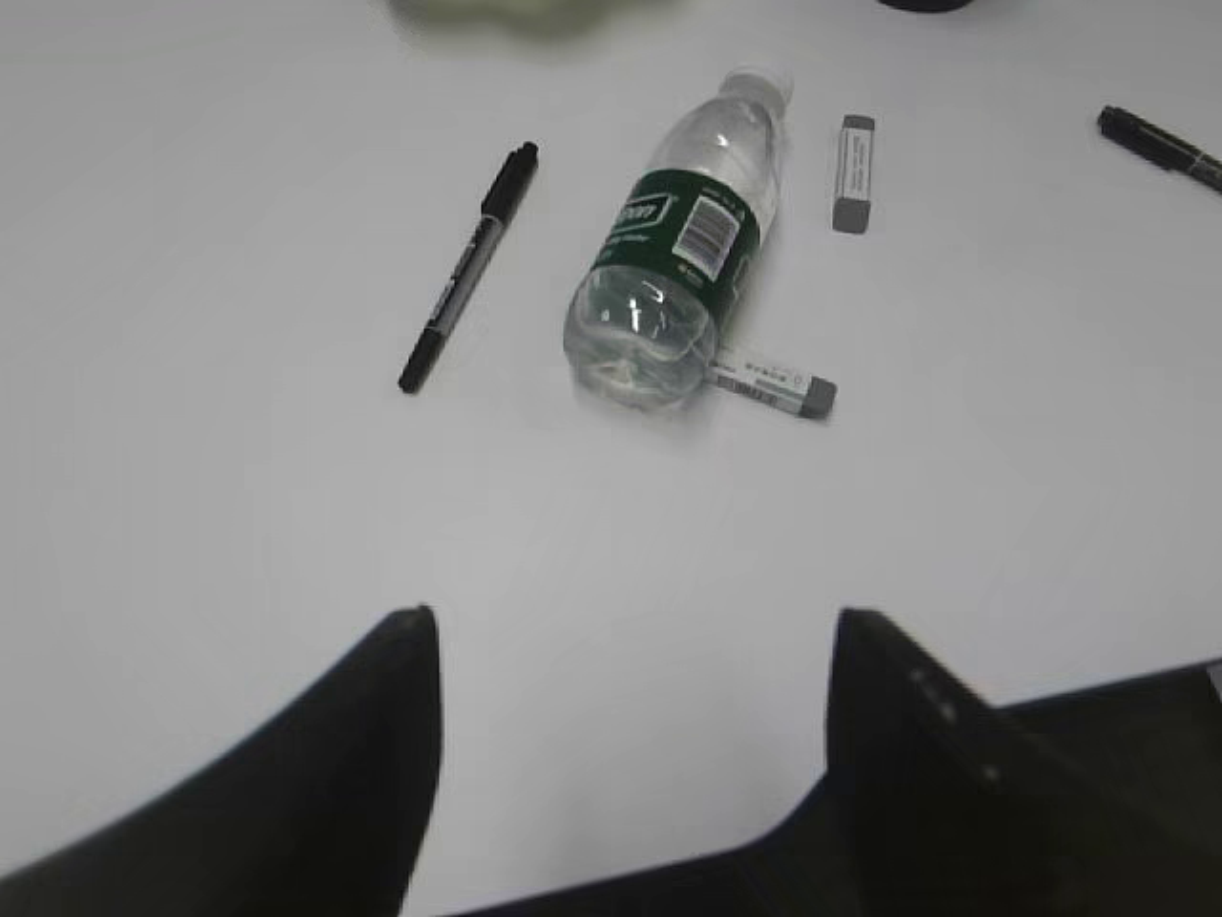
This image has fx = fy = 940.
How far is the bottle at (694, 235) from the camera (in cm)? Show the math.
Actual size ≈ 5.5 cm
Opposite edges: (624, 205), (750, 260)
Size in the image = √((750 − 624)² + (260 − 205)²) = 137 px
Distance from the camera = focal length × actual size ÷ size in the image = 940 × 5.5 ÷ 137 = 37.7 cm
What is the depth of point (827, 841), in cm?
30.7
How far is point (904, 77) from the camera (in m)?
0.483
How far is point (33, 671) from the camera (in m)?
0.327
